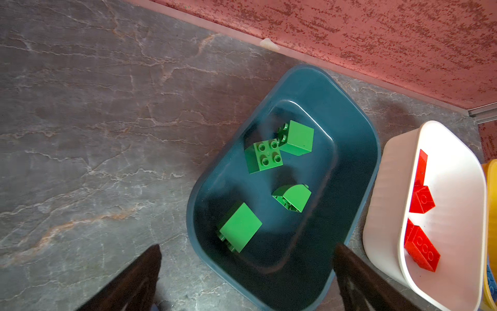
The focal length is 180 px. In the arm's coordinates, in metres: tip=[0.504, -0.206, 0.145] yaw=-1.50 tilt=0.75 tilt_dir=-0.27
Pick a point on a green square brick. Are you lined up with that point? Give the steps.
Green square brick: at (242, 225)
Going straight down, the gripper lands at: (216, 226)
Gap right in the picture ≈ 0.026 m
Gap up in the picture ≈ 0.001 m
Picture right, in the arm's axes = (cos(yaw), sin(yaw)) = (cos(-1.50), sin(-1.50)) = (0.071, -0.997)
Picture up, in the arm's axes = (-sin(yaw), cos(yaw)) = (0.997, 0.071)
Move = gap right × picture right + gap up × picture up = 0.026 × (0.071, -0.997) + 0.001 × (0.997, 0.071) = (0.003, -0.026) m
Goal = tip + move = (0.504, -0.206) + (0.003, -0.026) = (0.507, -0.232) m
Distance to move = √(0.003² + (-0.026)²) = 0.026 m
Lined up (within 0.02 m)? 0.026 ≥ 0.02, so no
